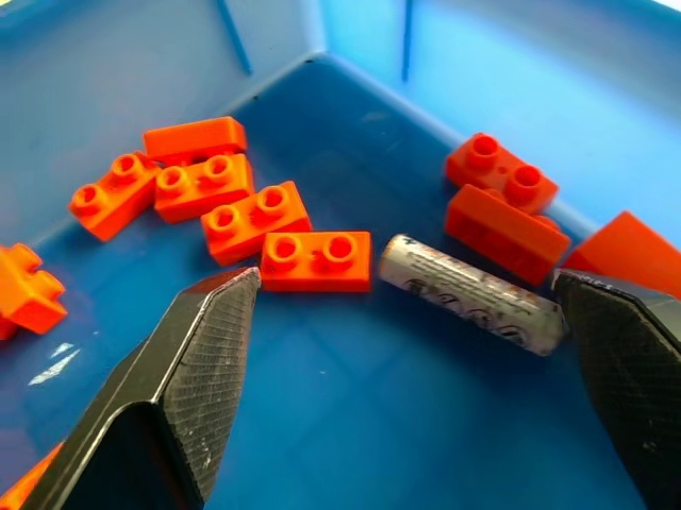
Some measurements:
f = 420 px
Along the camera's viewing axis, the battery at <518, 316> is 4 inches out.
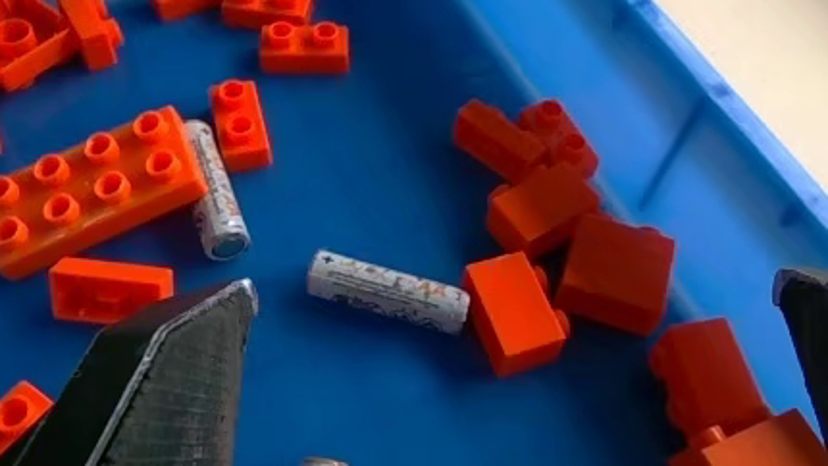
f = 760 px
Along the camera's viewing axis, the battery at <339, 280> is 8 inches out.
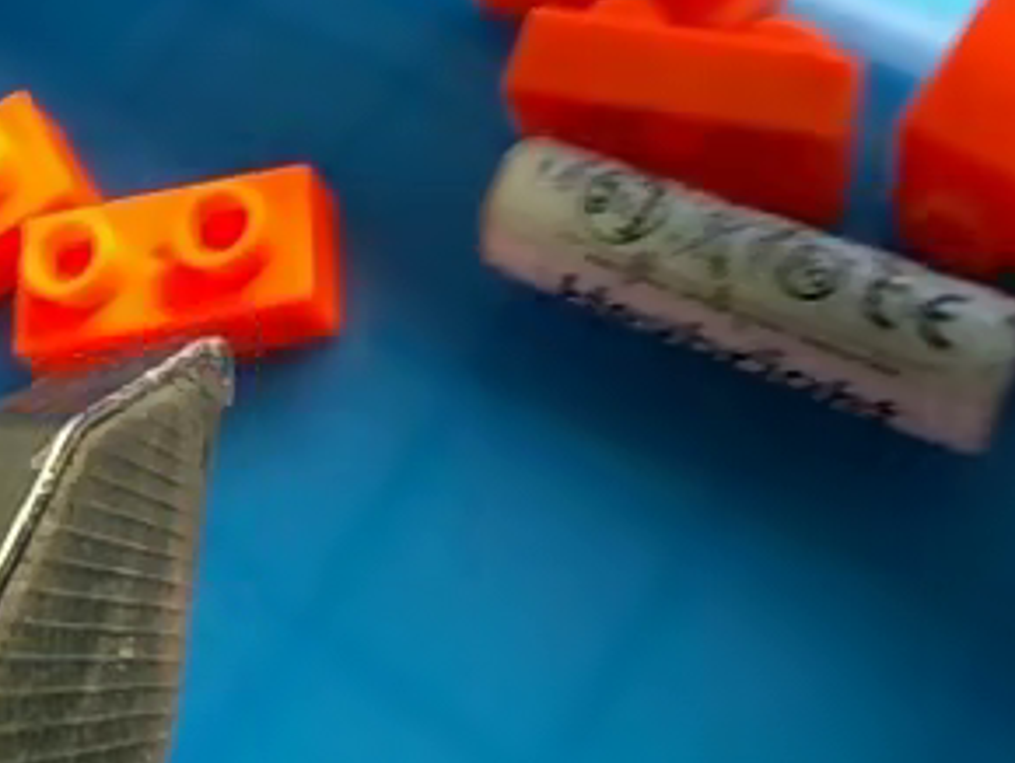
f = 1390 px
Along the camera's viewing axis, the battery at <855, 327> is 5 inches out.
